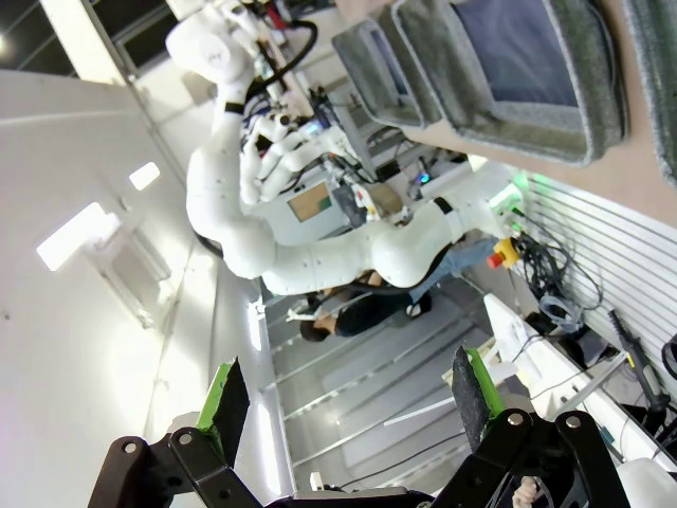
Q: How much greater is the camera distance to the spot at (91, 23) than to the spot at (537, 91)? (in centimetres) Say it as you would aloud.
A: Three hundred fifty-nine centimetres
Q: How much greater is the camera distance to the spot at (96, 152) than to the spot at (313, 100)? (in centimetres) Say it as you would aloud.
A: Ninety-one centimetres
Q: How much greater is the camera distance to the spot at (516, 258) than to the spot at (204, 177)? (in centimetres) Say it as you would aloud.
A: Thirty-two centimetres
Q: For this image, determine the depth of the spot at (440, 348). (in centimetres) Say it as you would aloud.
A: Three hundred ninety-one centimetres
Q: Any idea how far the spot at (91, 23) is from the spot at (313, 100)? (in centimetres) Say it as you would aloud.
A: Four hundred sixty centimetres
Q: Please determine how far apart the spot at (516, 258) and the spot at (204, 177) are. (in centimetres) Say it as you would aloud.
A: Eighty-two centimetres
